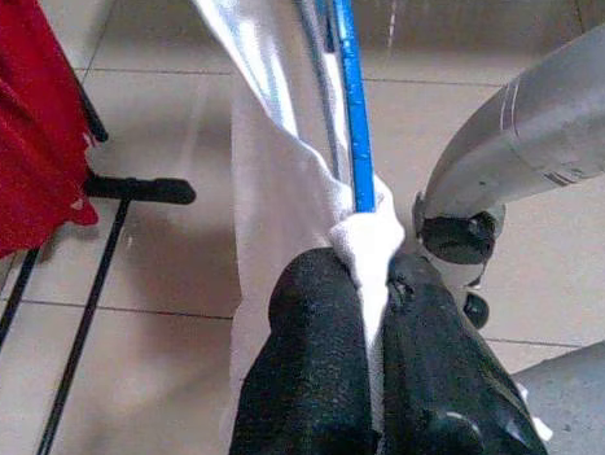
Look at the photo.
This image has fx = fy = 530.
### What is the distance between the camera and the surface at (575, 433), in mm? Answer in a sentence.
The surface at (575, 433) is at a depth of 272 millimetres.

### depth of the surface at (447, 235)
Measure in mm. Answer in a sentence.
From where the picture was taken, the surface at (447, 235) is about 600 millimetres away.

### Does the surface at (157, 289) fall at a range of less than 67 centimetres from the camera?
No.

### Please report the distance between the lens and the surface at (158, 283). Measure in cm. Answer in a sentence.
The surface at (158, 283) has a depth from the camera of 97.7 centimetres.

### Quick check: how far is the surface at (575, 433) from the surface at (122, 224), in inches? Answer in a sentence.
The distance separating the surface at (575, 433) and the surface at (122, 224) is roughly 36.5 inches.

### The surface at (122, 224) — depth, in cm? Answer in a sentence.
The range from the camera to the surface at (122, 224) is 104.1 centimetres.

